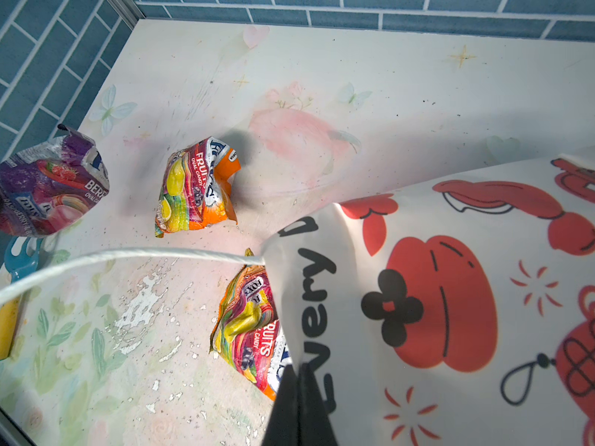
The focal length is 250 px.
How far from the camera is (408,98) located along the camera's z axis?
0.352m

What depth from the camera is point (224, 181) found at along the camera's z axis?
347 mm

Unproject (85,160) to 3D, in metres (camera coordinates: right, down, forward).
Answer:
(-0.235, -0.064, 0.279)

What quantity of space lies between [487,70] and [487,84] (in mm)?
21

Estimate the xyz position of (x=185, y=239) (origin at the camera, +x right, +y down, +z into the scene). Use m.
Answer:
(-0.167, 0.025, 0.373)

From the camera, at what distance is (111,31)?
583 millimetres

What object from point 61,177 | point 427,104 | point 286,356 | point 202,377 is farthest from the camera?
point 427,104

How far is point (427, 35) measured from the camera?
1.231ft

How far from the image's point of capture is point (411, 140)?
33.3cm

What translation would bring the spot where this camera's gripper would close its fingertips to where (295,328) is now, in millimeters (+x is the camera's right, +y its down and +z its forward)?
(1, -16, 4)

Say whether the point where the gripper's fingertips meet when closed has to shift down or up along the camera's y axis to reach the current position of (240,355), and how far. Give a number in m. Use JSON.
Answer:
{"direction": "down", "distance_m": 0.067}

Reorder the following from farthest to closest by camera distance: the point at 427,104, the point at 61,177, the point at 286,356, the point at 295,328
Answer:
the point at 427,104
the point at 61,177
the point at 286,356
the point at 295,328

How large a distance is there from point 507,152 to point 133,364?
53.9cm

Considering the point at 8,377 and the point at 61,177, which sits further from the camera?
the point at 8,377

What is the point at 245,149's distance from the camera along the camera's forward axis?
39.4cm

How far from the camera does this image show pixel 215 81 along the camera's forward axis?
0.456 m

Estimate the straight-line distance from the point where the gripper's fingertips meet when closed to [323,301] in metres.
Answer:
0.029

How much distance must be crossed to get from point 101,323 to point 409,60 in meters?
0.578

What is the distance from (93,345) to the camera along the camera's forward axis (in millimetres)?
360

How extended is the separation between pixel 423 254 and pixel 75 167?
1.132 ft

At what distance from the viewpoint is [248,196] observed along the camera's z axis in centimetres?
36.8

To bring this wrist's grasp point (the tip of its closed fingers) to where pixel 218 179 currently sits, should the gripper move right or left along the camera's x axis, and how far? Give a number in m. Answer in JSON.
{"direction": "left", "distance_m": 0.101}

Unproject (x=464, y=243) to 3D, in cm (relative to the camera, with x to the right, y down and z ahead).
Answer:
(7.7, 0.9, 11.7)

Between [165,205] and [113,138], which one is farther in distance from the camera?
[113,138]

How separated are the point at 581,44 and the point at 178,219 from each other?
54.6 cm

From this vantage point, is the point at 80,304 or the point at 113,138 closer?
the point at 80,304

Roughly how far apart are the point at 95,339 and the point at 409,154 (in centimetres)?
50.6
